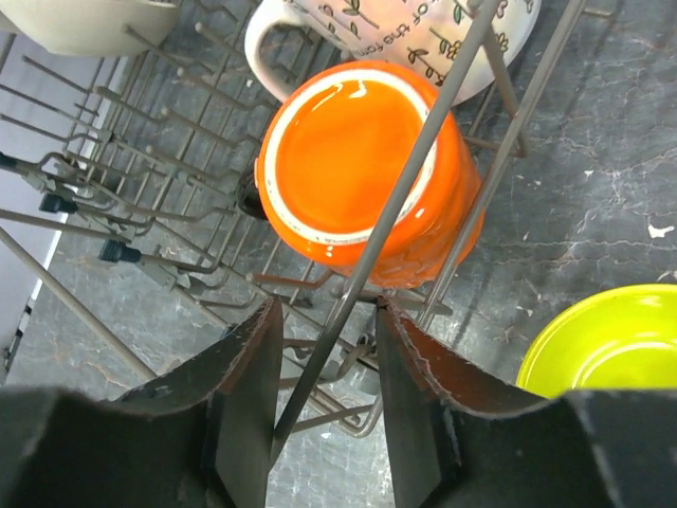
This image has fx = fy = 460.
The cream divided plate near (x=75, y=26), relative to the gripper: left side or right side?
Answer: left
How much does the wrist need to advance for the fingertips to be even with the cream divided plate near (x=75, y=26)? (in cm)
Answer: around 20 centimeters
What lateral offset do the fingertips have to make up to be aligned with the white patterned mug near (x=408, y=32)? (in cm)
Answer: right by 4 centimeters
you're the gripper. is the orange mug near (x=346, y=126) less than 20 centimeters from your fingertips?
Answer: yep
